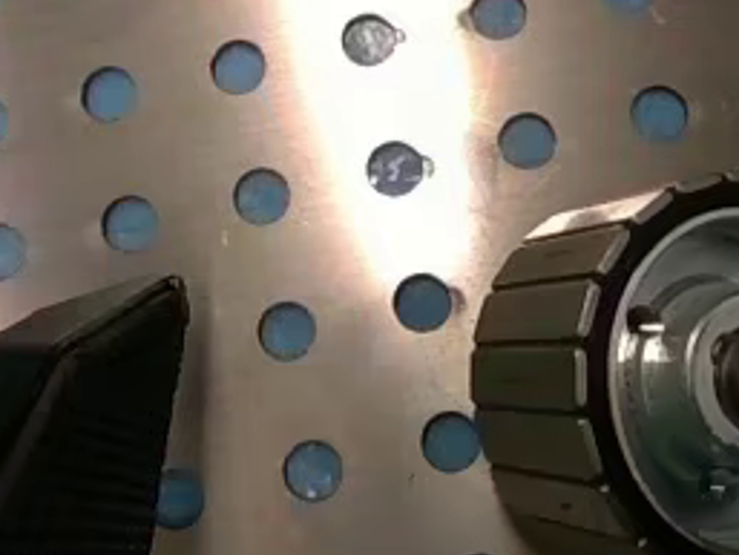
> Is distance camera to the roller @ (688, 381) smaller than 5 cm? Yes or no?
No.
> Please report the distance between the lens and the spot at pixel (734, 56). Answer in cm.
Approximately 11.4 cm.
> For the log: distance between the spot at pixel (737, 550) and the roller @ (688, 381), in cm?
Approximately 1.4 cm.
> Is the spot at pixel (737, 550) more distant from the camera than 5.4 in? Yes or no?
No.
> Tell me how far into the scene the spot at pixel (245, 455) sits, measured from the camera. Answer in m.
Approximately 0.114 m.
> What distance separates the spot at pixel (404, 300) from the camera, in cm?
Approximately 11.5 cm.
